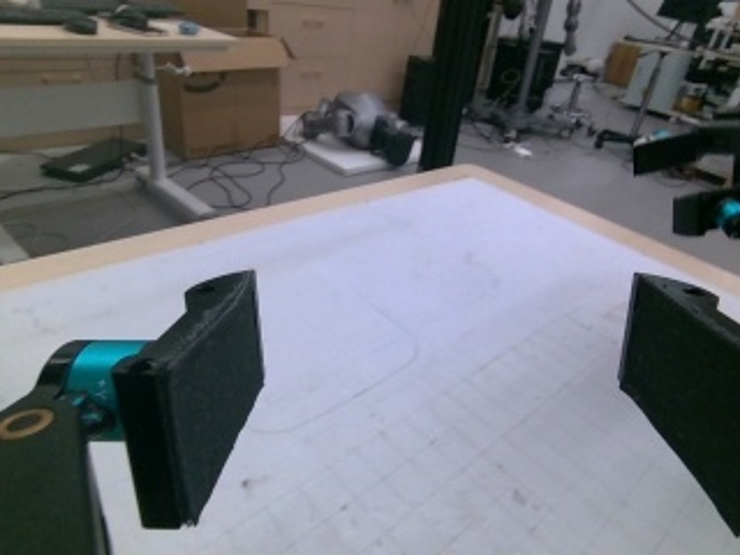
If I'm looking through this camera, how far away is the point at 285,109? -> 3.07 meters
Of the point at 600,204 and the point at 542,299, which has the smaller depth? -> the point at 542,299
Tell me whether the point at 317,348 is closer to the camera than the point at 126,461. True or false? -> false
